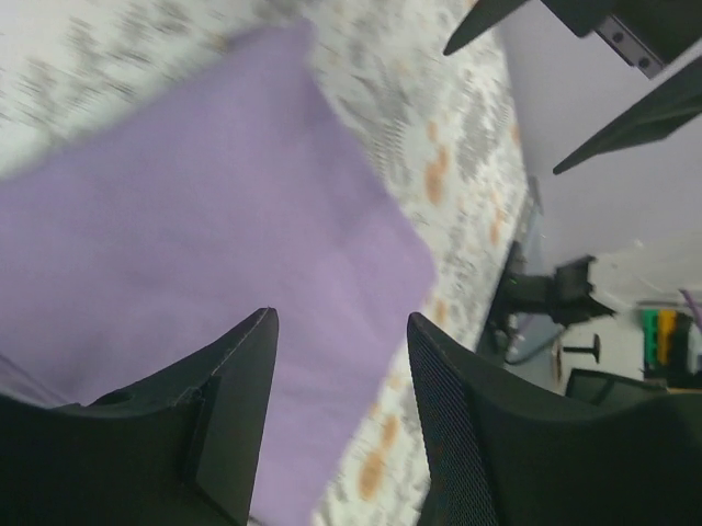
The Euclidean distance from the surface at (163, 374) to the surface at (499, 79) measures 71.2cm.
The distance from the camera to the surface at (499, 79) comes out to 66.3cm.
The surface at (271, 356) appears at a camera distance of 14.2cm.
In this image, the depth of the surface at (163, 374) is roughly 8.8cm.
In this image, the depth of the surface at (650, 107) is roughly 19.1cm.
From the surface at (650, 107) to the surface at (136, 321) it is 25.2cm.
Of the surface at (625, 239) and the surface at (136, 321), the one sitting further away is the surface at (625, 239).
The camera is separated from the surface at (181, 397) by 7.4cm.
